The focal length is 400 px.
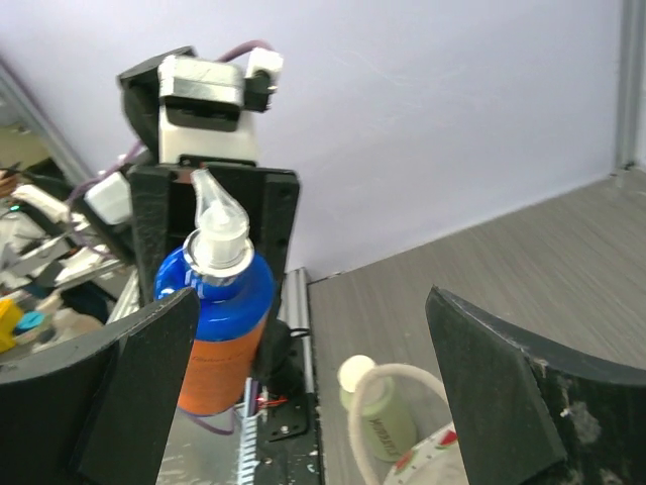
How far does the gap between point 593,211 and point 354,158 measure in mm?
457

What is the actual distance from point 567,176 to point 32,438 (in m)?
0.983

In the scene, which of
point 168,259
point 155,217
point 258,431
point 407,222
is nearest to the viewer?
point 168,259

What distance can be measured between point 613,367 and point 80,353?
107mm

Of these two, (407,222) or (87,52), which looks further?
(407,222)

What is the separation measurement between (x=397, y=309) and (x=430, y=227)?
25.1 cm

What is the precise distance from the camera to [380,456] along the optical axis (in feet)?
1.717

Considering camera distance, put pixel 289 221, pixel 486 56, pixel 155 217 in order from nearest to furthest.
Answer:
pixel 155 217, pixel 289 221, pixel 486 56

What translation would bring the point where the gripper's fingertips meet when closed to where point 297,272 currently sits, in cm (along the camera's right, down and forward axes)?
(-4.5, 4.1, 77.4)

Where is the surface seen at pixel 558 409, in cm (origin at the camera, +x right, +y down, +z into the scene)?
(4.2, 2.8, 6.8)

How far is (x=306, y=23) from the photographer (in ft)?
2.147

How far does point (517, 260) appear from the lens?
70.8 cm

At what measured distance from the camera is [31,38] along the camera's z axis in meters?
0.649

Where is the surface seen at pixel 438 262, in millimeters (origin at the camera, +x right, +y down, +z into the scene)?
(239, 30, 783)

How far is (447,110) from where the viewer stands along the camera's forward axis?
747mm

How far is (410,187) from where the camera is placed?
2.730 ft

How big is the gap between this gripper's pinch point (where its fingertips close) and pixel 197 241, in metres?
0.054

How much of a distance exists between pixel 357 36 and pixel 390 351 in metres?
0.533

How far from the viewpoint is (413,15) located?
65.6 centimetres

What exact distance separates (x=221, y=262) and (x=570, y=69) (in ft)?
2.679

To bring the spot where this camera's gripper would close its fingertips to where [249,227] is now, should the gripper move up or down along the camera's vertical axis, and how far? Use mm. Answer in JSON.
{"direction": "up", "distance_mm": 31}

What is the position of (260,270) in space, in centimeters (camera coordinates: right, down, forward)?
(-2.8, 1.1, 19.6)

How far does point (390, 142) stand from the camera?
77.7cm

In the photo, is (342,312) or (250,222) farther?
(342,312)

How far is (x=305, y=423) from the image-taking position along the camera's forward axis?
60.8cm

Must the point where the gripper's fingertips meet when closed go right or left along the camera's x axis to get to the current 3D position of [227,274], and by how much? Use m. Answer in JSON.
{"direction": "left", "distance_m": 0.035}

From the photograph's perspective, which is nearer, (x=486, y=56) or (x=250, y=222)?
(x=250, y=222)
